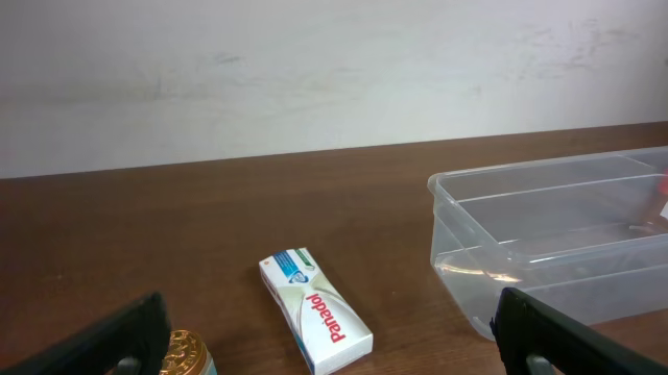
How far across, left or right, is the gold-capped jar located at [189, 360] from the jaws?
Left: 9.0 centimetres
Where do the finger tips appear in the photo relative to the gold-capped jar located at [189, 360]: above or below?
Above
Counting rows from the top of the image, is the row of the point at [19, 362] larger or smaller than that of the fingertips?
Larger
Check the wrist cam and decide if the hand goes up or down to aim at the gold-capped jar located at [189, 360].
Down
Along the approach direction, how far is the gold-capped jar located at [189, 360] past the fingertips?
7.0 centimetres
